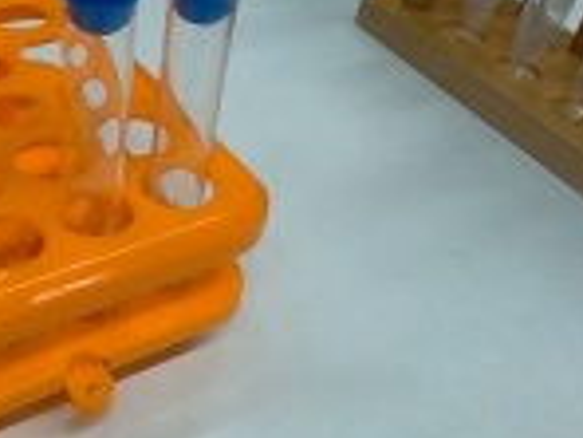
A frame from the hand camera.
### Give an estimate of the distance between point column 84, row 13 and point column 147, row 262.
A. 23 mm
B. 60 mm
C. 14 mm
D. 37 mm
B

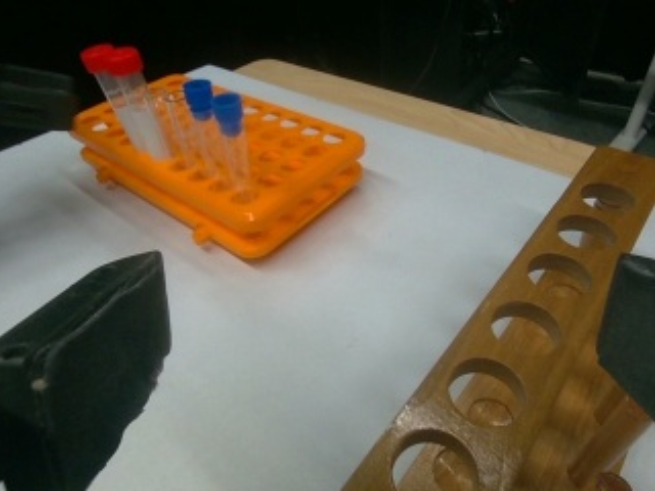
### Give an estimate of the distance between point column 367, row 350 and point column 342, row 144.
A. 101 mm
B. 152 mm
B

